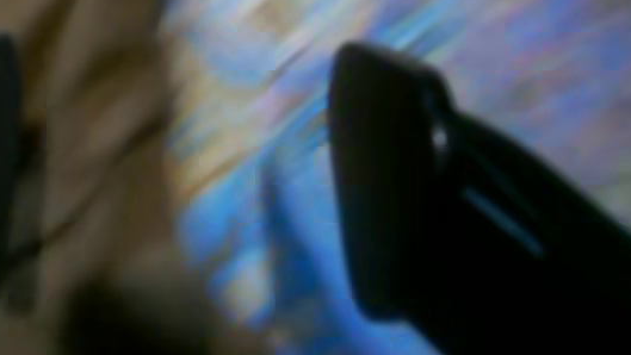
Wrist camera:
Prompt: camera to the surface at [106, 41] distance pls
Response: Depth: 16.5 cm.

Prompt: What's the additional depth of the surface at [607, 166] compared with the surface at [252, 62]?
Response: 7.0 cm, approximately.

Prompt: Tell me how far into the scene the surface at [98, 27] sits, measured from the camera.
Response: That's 16.3 cm.

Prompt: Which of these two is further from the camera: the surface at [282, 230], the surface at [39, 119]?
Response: the surface at [282, 230]

